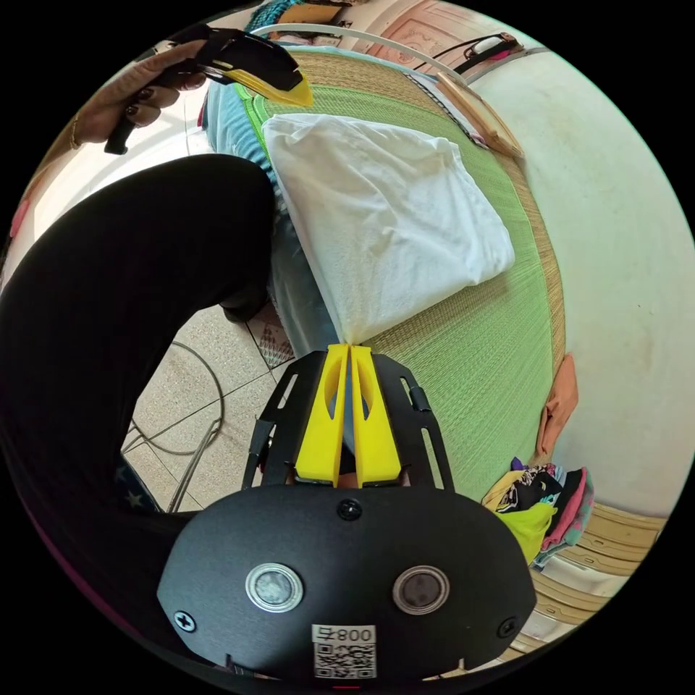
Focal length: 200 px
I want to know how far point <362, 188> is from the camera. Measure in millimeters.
135 mm

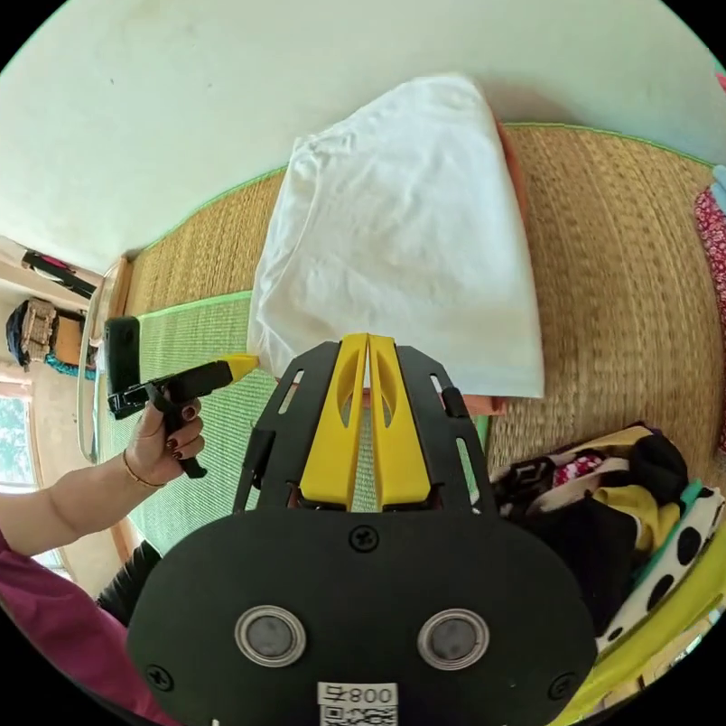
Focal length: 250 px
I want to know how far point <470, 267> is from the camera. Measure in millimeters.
175 mm

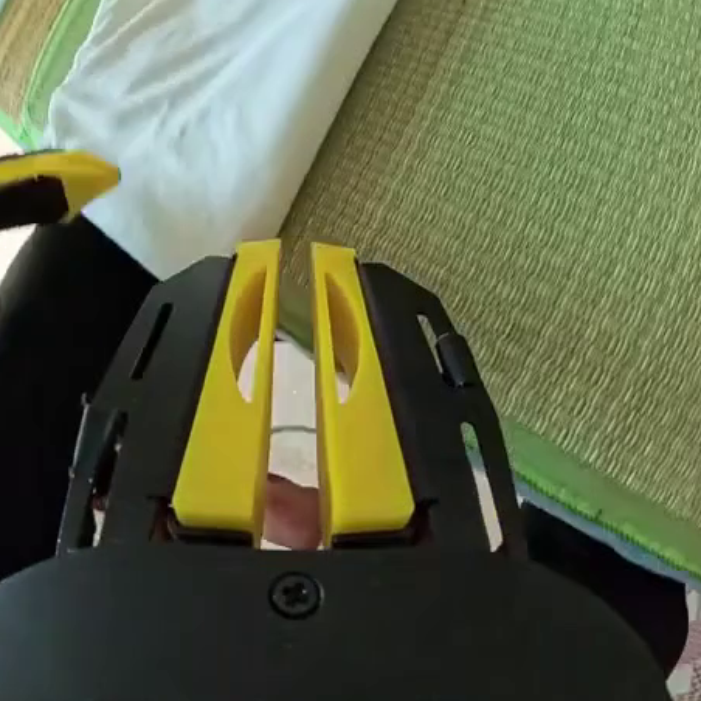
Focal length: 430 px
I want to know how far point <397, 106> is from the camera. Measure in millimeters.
201 mm

